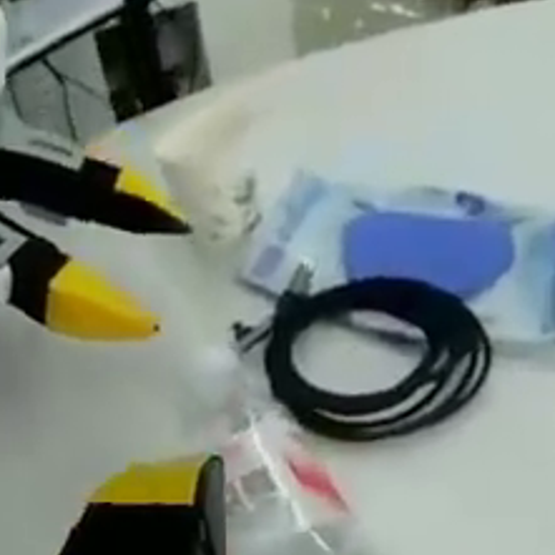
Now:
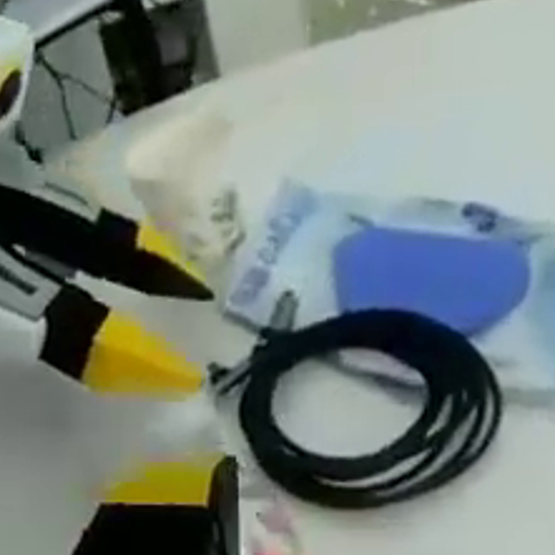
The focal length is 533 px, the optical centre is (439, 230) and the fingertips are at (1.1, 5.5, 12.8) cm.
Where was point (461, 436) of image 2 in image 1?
[456, 378]
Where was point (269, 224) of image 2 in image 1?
[284, 208]
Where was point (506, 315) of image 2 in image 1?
[494, 281]
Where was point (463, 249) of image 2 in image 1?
[456, 229]
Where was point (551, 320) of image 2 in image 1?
[534, 284]
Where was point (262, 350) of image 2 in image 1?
[281, 312]
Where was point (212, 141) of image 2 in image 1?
[231, 135]
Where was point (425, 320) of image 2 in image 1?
[425, 286]
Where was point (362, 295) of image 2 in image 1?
[367, 265]
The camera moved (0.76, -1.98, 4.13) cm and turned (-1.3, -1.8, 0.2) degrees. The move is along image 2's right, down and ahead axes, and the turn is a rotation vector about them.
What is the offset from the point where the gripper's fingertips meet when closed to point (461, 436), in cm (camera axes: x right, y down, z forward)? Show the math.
Match in image 1: (456, 378)
Lens distortion: too large to triangulate
Depth ≈ 20.6 cm
Right of the camera ≈ 0.9 cm
Down from the camera ≈ 8.4 cm
Offset = (right, down, depth) - fingertips = (0.9, 8.4, 20.6) - (1.1, 5.5, 12.8) = (-0.2, 2.9, 7.8) cm
Between the fingers? no
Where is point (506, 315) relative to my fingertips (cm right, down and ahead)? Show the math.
Match in image 1: (494, 281)
Lens distortion: small
Without the rotation = (494, 281) rotated by (1.3, 1.8, -0.2) degrees = (511, 269)
Parallax in y = 269 - 315 = -46 px
Pixels from centre = 269 - 230 = 39 px
Depth = (focal length × move down - pixels from centre × move ahead) / parallax = (533 × (-1.98) - 39 × 4.13) / (-46) = (-1055.34 - 161.07) / (-46) = -1216.41 / (-46) = 26.4 cm
Right of the camera = (x - centre x) × depth / focal length = (506 - 439) × 26.4 / 533 = 3.3 cm
Down from the camera = (y - centre y) × depth / focal length = (315 - 230) × 26.4 / 533 = 4.2 cm
Offset = (right, down, depth) - fingertips = (3.3, 4.2, 26.4) - (1.1, 5.5, 12.8) = (2.2, -1.3, 13.6) cm
Between the fingers? no
